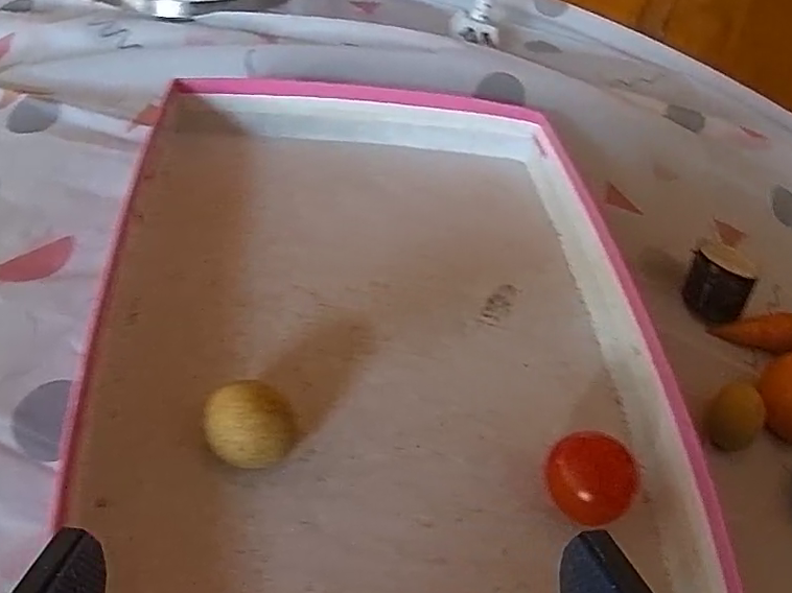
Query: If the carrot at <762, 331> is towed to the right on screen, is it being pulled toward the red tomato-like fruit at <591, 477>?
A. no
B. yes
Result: A
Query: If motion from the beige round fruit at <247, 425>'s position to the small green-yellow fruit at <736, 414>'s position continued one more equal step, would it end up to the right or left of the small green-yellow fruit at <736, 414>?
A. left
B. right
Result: B
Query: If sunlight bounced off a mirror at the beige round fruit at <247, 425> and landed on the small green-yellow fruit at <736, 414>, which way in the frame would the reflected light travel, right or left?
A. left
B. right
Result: B
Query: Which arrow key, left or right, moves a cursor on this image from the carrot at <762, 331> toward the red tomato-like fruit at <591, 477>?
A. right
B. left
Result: B
